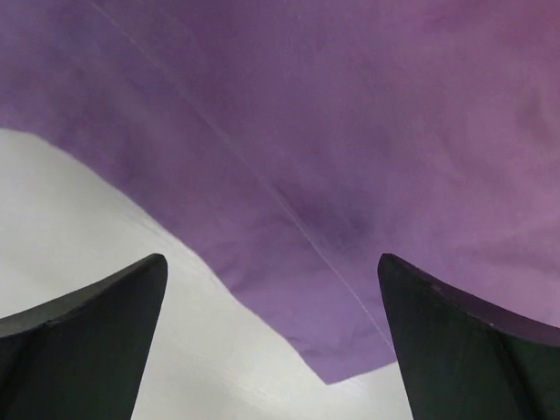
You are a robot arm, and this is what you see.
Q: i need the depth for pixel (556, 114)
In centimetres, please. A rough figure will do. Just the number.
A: 13
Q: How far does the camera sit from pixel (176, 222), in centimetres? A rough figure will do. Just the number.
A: 16
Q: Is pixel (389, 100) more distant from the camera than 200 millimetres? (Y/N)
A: N
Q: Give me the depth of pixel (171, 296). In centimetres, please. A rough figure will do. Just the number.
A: 18
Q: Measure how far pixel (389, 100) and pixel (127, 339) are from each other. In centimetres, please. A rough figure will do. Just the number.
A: 12
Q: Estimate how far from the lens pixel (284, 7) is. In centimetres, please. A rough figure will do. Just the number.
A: 11
